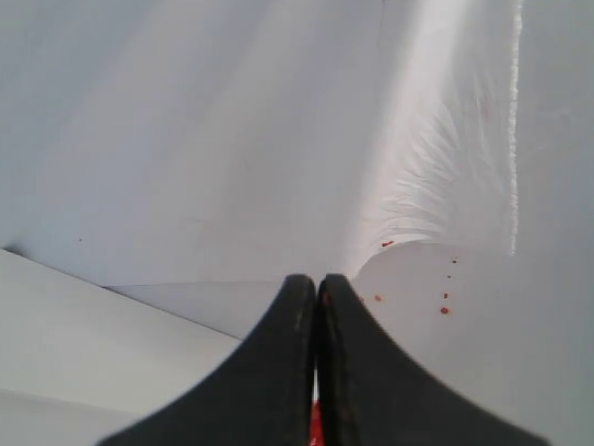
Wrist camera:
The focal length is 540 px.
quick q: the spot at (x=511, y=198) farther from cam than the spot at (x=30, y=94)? No.
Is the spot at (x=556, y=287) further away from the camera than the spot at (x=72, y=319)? No.
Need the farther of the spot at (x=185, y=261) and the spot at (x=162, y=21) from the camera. The spot at (x=185, y=261).
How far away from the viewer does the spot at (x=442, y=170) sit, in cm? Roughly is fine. 59 cm.
